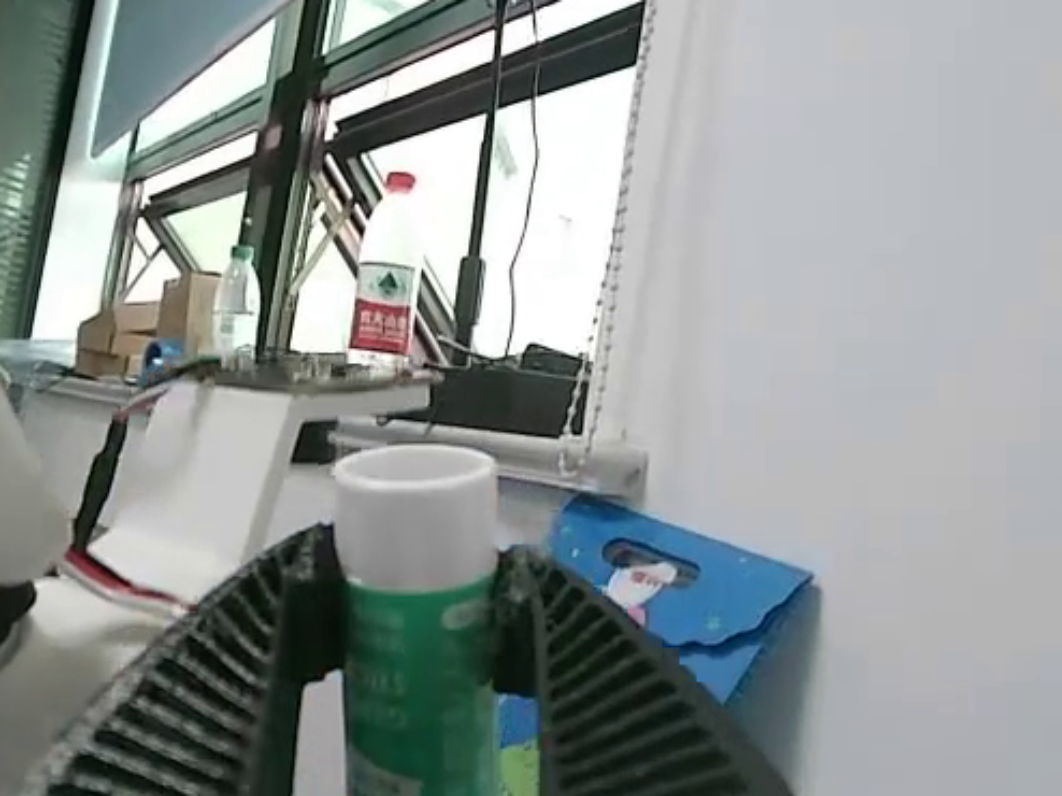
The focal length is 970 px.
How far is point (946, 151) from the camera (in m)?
0.53
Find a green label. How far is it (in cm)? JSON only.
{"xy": [420, 693], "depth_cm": 12.3}
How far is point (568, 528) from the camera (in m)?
0.63
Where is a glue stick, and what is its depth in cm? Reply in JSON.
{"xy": [415, 502], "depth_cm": 11.9}
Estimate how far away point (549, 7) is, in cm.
125.4
